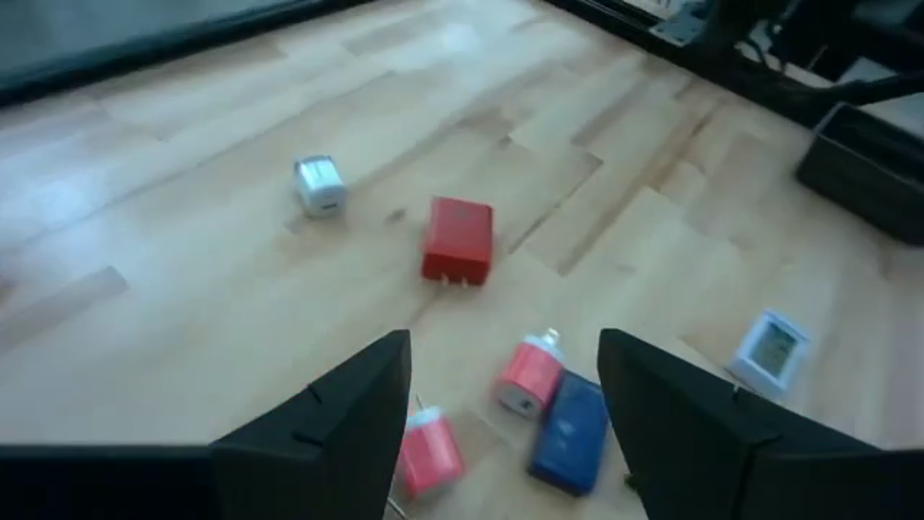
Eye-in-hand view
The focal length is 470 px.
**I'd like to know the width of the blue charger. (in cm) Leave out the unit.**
3.3

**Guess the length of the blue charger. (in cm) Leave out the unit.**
5.9

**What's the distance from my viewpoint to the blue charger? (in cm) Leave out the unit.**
24.9

